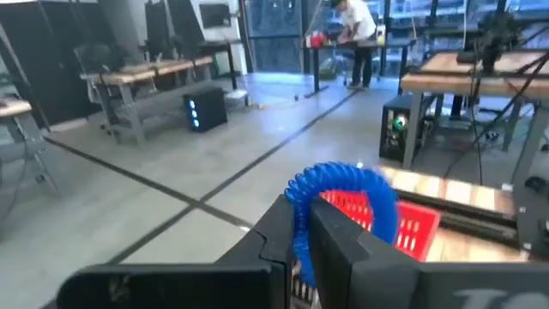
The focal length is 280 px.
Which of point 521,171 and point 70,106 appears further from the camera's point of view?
point 70,106

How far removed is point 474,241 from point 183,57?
3.861 m

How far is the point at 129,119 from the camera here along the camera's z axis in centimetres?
316.7

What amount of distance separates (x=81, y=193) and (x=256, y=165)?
1.584 m

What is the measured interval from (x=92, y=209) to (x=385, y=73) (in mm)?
4279

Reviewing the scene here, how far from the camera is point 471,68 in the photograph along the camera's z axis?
1559mm

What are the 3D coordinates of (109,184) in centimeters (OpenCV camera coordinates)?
(-154.8, 25.6, 255.8)

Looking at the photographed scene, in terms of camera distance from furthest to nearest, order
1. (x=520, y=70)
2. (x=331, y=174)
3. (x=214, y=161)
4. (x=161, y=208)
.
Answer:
(x=214, y=161) → (x=161, y=208) → (x=520, y=70) → (x=331, y=174)

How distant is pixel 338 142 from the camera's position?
9.383ft

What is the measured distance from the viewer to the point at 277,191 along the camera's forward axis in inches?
86.16

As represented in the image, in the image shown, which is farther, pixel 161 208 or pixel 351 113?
pixel 351 113

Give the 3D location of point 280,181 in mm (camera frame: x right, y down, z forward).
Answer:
(38, 201, 2314)

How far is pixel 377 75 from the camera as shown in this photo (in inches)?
175.96

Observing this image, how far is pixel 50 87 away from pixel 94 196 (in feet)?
7.569

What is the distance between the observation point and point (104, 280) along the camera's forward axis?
0.114 ft

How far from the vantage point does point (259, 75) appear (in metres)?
5.387

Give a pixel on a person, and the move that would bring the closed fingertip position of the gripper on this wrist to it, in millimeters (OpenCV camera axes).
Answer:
(353,31), offset (1004, -1667, 3509)

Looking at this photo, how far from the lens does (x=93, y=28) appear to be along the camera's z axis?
366.9 centimetres
